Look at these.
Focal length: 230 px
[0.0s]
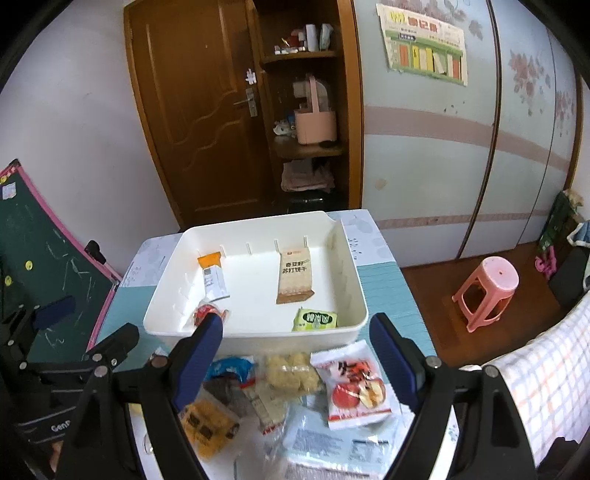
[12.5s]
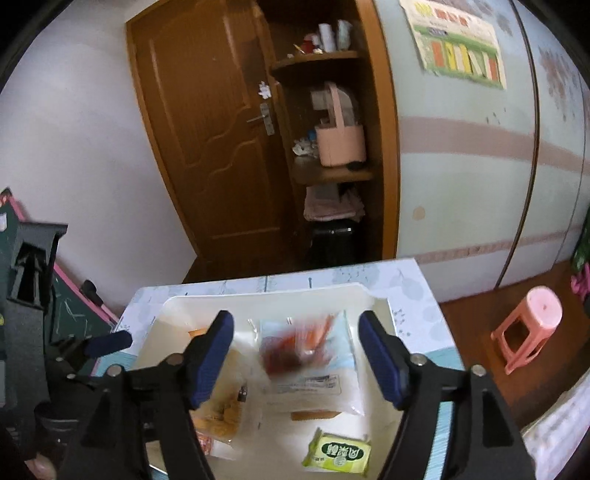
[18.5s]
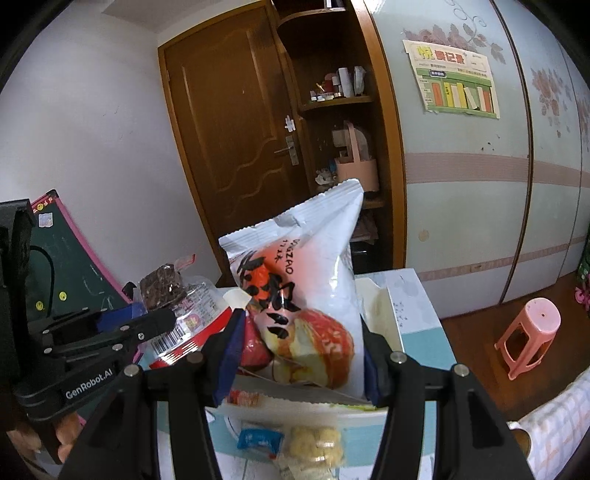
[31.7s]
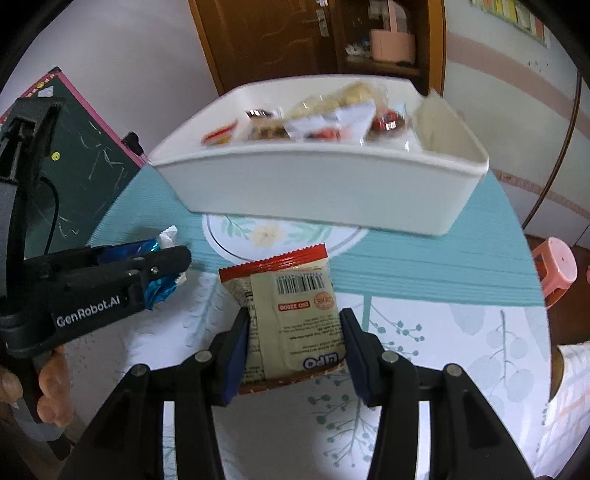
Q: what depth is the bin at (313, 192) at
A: 17.2 cm.
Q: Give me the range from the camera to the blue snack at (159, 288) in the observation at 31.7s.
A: 12.7 cm.
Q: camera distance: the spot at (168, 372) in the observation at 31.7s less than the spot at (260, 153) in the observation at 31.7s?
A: Yes.
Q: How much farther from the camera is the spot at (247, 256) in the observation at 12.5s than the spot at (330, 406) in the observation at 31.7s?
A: 154.6 cm.
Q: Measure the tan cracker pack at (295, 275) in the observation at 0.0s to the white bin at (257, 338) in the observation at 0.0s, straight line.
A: 16.8 cm.
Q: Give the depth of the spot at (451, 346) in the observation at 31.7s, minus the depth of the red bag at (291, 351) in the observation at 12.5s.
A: -12.2 cm.
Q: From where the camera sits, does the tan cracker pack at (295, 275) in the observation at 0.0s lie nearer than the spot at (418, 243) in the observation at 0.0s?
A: Yes.
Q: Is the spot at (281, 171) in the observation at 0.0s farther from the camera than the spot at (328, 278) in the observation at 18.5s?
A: Yes.
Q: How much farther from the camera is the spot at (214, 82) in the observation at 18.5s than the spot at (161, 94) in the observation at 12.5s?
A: 14.5 cm.
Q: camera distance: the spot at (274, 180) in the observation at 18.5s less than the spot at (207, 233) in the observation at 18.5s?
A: Yes.
